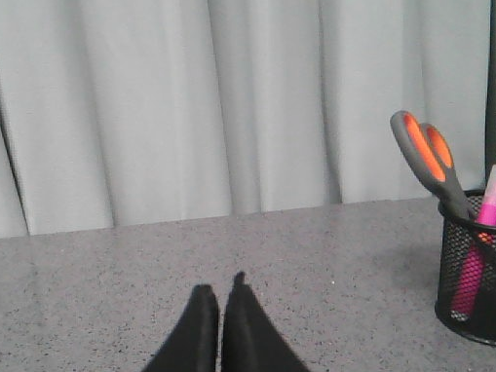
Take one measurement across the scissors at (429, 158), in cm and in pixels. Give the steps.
Physical size ~ 9.6 cm
Edge pixels: (403, 110), (463, 218)
Size in the image = sqrt((463 - 403)**2 + (218 - 110)**2) = 124 px
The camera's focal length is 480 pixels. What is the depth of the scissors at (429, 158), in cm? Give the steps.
Depth = focal length * physical size / size in the image = 480 * 9.6 / 124 = 37.2 cm
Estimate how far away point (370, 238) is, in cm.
55.7
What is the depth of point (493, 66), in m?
0.664
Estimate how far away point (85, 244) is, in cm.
58.0
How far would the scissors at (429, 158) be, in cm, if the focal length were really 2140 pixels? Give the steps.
Depth = focal length * physical size / size in the image = 2140 * 9.6 / 124 = 165.7 cm
